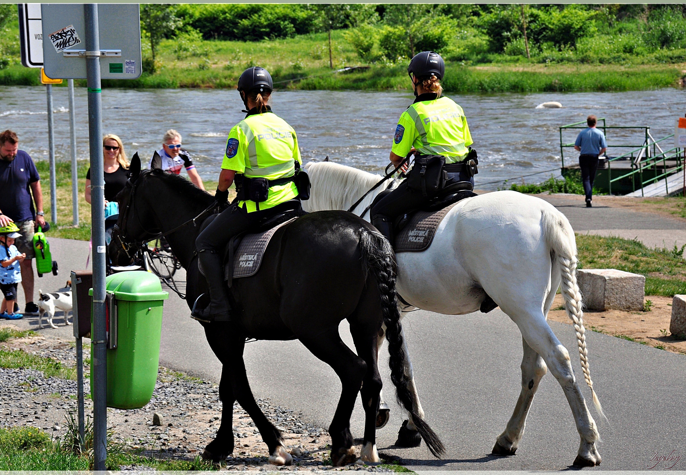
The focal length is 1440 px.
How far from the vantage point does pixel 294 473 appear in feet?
27.4

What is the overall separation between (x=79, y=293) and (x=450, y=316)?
807 centimetres

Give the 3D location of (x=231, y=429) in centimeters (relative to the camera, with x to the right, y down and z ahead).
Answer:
(-72, 124, 933)

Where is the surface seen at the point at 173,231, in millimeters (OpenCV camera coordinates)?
(-1207, -45, 10258)

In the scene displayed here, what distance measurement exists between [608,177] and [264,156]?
3532 centimetres

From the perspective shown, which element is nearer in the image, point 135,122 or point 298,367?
point 298,367

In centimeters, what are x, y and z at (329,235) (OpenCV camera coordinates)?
(-8, -1, 870)

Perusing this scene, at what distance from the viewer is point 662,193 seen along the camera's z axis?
125 ft

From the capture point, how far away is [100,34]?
7879 mm

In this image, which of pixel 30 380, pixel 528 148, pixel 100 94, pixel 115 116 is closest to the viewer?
pixel 100 94

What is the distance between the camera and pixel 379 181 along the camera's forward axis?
11.5 m

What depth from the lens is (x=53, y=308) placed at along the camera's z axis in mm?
15852

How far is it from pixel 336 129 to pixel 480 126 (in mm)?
7156

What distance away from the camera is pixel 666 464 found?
894cm

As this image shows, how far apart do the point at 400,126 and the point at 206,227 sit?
5.92 feet

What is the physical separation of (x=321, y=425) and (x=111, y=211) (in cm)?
684

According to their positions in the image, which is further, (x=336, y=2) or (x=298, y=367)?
(x=336, y=2)

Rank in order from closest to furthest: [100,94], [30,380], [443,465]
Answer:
[100,94], [443,465], [30,380]

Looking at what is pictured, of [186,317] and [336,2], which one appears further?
[336,2]

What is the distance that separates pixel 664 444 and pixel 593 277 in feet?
24.9

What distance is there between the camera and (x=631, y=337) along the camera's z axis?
589 inches

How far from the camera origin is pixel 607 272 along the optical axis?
17.3m

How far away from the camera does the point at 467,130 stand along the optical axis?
11.1m
